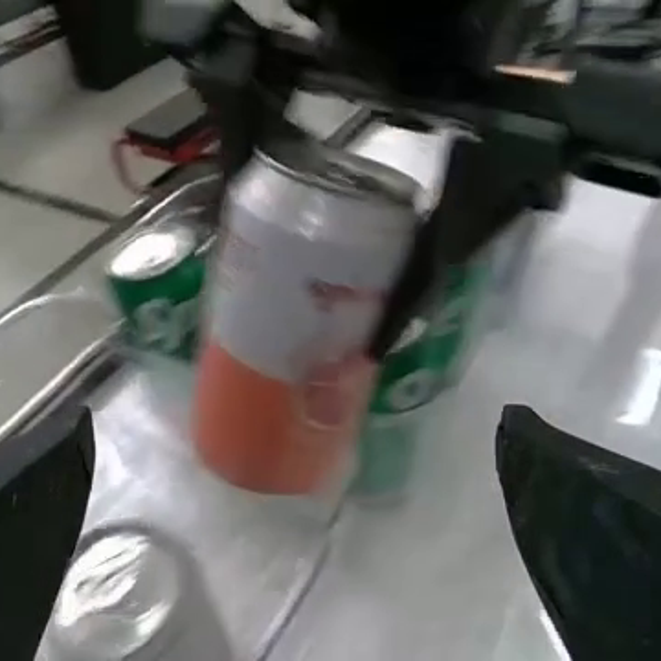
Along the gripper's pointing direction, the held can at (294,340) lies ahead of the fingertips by 0.08 meters.
